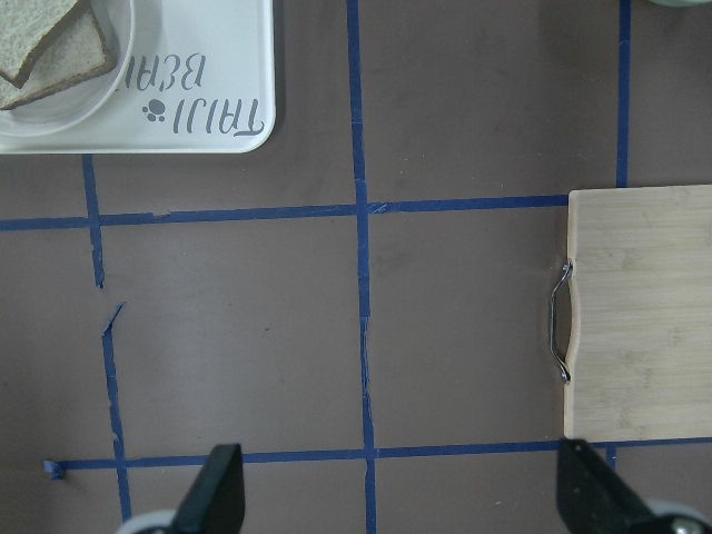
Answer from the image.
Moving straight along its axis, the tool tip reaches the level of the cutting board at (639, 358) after 314 mm.
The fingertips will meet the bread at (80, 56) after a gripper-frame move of 245 mm left, 203 mm up and 293 mm forward.
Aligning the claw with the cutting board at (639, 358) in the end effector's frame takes 247 mm right and 62 mm down.
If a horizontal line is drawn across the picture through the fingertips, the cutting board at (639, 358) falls above it.
